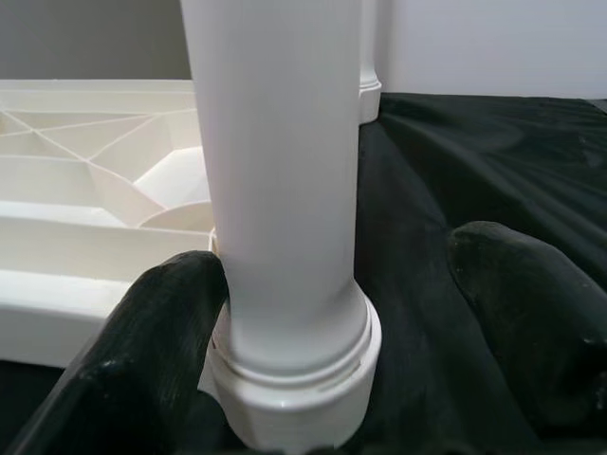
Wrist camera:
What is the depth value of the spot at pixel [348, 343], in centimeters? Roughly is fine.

11 cm

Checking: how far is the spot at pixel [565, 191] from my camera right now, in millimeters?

290 mm

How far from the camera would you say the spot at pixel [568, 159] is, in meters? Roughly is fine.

0.36 m

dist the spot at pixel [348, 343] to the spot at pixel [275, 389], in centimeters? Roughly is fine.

2 cm

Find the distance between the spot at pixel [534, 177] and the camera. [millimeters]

310 mm

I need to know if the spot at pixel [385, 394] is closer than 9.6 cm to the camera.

No

